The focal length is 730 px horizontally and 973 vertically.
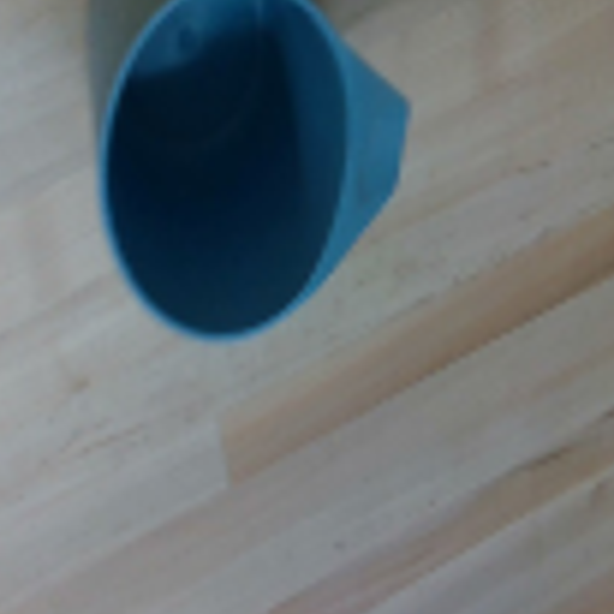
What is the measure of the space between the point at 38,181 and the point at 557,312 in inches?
10.67

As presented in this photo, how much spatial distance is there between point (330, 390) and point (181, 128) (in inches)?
5.06

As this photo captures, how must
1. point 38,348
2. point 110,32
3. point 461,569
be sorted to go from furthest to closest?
1. point 461,569
2. point 38,348
3. point 110,32

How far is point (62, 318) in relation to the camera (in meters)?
0.321

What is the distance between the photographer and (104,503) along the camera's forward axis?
36.0cm

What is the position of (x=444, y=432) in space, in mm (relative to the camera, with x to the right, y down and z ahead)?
(77, 52, 412)

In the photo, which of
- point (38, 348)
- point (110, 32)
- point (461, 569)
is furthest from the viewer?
point (461, 569)

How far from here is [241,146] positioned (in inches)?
12.17

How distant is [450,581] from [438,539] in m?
0.030

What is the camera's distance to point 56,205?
0.994 ft

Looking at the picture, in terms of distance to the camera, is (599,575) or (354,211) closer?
(354,211)

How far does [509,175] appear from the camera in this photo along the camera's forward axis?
1.184ft

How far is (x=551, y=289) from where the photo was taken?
0.398m

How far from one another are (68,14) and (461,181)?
185 millimetres

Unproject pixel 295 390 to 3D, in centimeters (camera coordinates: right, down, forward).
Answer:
(-0.6, 3.1, 37.0)

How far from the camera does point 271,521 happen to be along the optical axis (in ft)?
1.294

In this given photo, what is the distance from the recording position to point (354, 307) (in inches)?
14.30

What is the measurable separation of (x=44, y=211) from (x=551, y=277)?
25.5cm

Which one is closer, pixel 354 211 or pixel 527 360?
pixel 354 211

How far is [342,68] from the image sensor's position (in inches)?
8.92

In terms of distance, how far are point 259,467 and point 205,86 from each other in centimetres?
15.1

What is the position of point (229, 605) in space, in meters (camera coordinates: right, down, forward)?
(-0.042, 0.121, 0.405)
